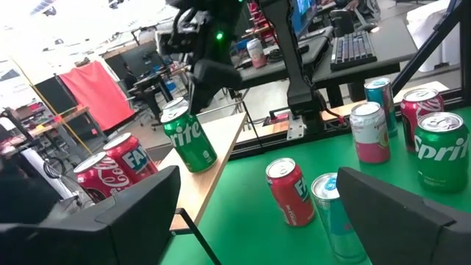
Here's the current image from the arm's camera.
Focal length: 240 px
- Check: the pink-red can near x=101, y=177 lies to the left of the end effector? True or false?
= true
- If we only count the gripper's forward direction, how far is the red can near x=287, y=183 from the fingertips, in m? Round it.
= 0.26
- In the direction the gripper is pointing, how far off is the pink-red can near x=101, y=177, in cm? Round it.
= 23
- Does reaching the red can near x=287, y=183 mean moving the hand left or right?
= right
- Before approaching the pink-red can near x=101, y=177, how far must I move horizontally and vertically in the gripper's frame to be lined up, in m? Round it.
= 0.23 to the left / 0.14 down
